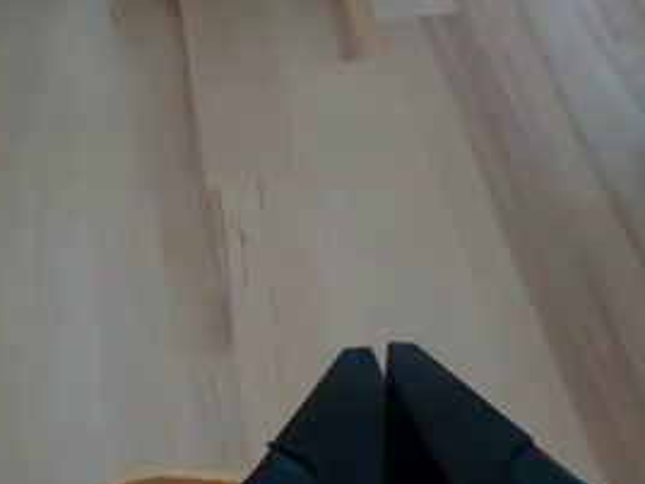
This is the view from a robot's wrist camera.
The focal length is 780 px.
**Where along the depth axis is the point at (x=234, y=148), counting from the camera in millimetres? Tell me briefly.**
The point at (x=234, y=148) sits 327 millimetres from the camera.

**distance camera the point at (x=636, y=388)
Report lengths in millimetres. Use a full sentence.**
Relative to the camera, the point at (x=636, y=388) sits at a depth of 274 millimetres.

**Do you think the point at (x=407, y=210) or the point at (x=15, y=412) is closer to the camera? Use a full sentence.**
Looking at the point at (x=407, y=210) and the point at (x=15, y=412), the camera sits closer to the point at (x=15, y=412).

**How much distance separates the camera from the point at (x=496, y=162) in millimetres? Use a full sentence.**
The z-distance from the camera to the point at (x=496, y=162) is 331 millimetres.

